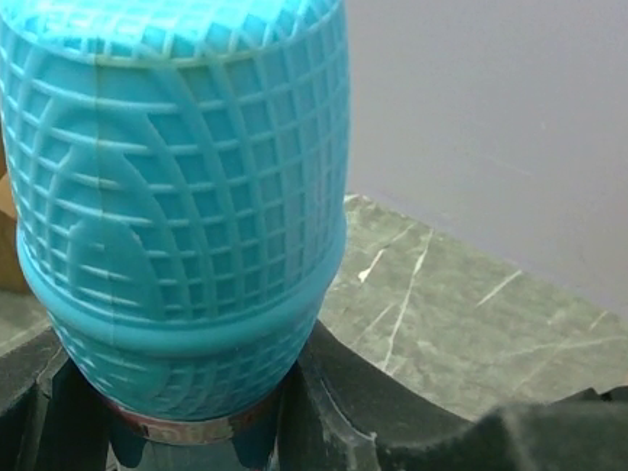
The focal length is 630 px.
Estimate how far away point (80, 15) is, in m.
0.061
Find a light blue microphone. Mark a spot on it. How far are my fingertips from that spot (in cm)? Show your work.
Where the fingertips would meet: at (195, 302), depth ≈ 14.9 cm
Light blue microphone: at (171, 22), depth ≈ 6.0 cm
Ahead = object depth - fingertip depth = 6.0 - 14.9 = -8.9 cm
Right of the fingertips ≈ 0.1 cm
Down from the fingertips ≈ -3.8 cm
Distance = √(ahead² + right² + down²) = √((-8.9)² + 0.1² + (-3.8)²) = 9.7 cm
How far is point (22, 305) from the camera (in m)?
0.608
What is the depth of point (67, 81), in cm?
6.2
